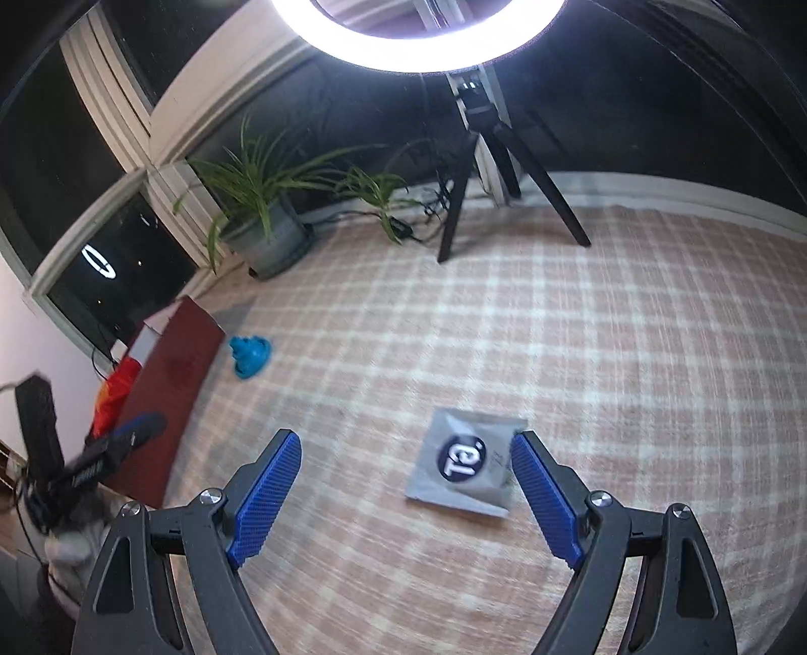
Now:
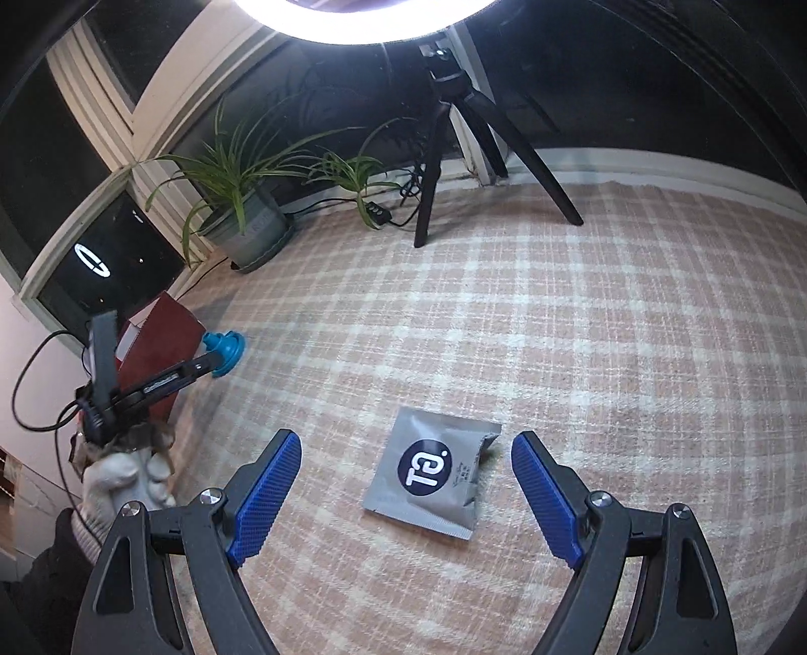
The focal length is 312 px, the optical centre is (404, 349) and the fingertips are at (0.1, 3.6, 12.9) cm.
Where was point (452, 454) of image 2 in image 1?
[486, 445]
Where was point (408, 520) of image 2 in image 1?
[448, 504]
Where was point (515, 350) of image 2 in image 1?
[535, 357]
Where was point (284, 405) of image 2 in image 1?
[318, 406]
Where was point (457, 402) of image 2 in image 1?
[486, 401]
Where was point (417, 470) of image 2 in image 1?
[455, 460]
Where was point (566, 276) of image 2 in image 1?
[577, 293]
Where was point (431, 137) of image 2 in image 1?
[460, 161]
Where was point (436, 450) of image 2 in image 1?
[471, 442]
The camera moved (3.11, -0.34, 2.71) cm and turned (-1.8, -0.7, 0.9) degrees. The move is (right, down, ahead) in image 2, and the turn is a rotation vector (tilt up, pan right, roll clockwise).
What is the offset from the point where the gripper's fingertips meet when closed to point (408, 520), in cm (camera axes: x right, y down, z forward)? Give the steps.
In image 1: (448, 504)
Lens distortion: too large to triangulate
Depth ≈ 16.2 cm
Right of the camera ≈ 0.2 cm
Down from the camera ≈ 10.0 cm
Offset = (right, down, depth) - fingertips = (0.2, 10.0, 16.2) - (0.1, 3.6, 12.9) = (0.1, 6.4, 3.3) cm
Is that point where the fingertips would close? no
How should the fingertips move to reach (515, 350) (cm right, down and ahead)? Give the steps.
In image 1: (535, 357)
Lens distortion: too large to triangulate
Depth ≈ 20.9 cm
Right of the camera ≈ 7.8 cm
Down from the camera ≈ 0.1 cm
Offset = (right, down, depth) - fingertips = (7.8, 0.1, 20.9) - (0.1, 3.6, 12.9) = (7.7, -3.5, 8.0) cm
Is that point where the fingertips would close? no
